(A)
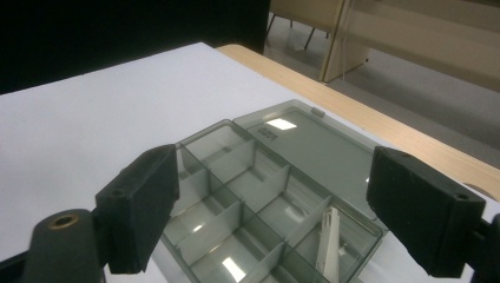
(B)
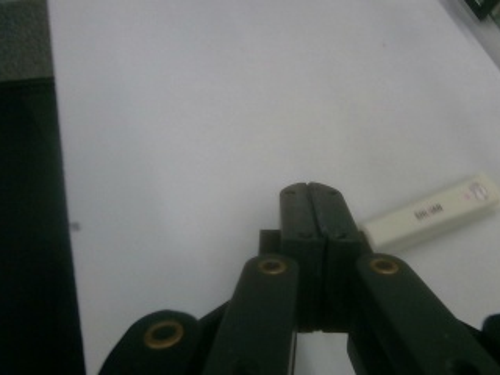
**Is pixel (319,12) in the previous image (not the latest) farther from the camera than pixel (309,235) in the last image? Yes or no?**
yes

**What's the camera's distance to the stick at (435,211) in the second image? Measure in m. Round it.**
0.12m

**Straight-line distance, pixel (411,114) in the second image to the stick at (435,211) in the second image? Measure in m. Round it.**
0.04m

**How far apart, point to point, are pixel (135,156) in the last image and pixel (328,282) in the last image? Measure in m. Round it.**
0.09m

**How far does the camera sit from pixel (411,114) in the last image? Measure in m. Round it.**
0.14m

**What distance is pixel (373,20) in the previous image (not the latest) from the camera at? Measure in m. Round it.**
1.40m

